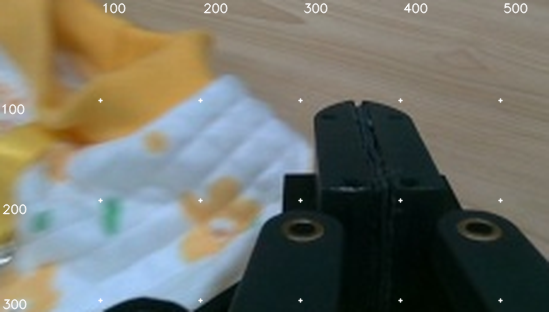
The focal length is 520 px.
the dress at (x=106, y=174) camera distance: 16.9 centimeters.
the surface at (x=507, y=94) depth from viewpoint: 19.6 centimeters.
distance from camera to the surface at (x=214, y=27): 24.0 centimeters.
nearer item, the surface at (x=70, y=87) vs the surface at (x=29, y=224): The surface at (x=29, y=224).
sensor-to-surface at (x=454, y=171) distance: 18.0 centimeters.
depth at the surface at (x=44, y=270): 17.1 centimeters.
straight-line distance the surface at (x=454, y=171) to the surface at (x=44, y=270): 13.8 centimeters.
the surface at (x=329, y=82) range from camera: 21.2 centimeters.
